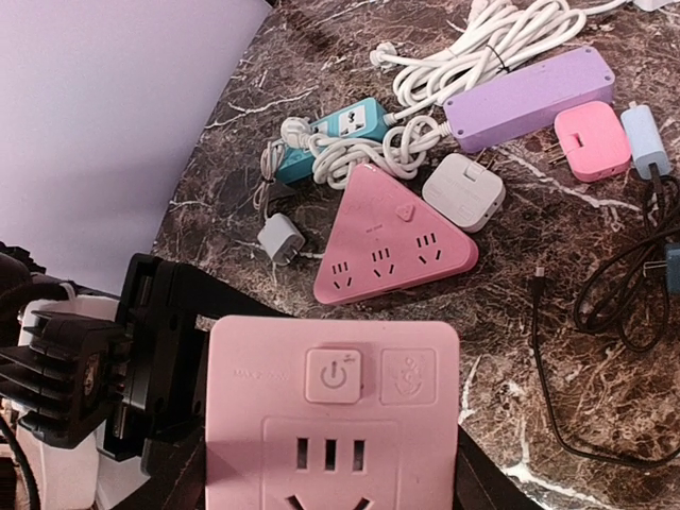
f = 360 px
So to get the pink triangular power strip to the power button, are we moving it closer to the camera or farther from the camera?
Options: closer | farther
Answer:
closer
For the power button to reach the pink triangular power strip, which vertical direction in the image does it need to move?
Options: down | up
Answer:
up
Is the measured width of the power button above 2.2 cm?
Options: No | Yes
Answer:
No
